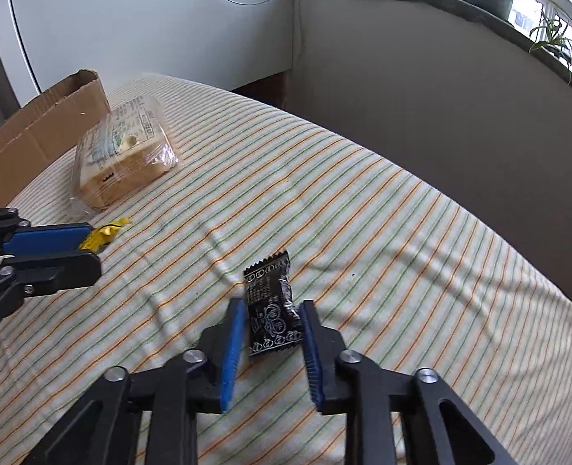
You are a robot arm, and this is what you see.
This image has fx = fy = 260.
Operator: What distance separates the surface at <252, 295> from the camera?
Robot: 12.3 centimetres
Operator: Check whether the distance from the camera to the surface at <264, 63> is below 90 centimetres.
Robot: yes
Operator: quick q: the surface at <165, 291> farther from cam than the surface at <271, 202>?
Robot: no
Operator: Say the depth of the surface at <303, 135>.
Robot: 20.4 centimetres
